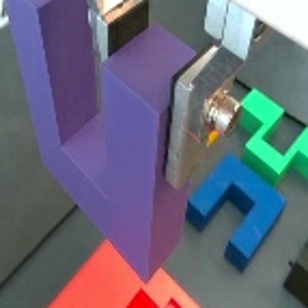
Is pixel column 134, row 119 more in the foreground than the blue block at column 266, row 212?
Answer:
Yes
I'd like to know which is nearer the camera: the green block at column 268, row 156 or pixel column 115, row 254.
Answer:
The closer one is pixel column 115, row 254.
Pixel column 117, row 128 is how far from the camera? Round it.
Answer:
Maybe 15 centimeters.
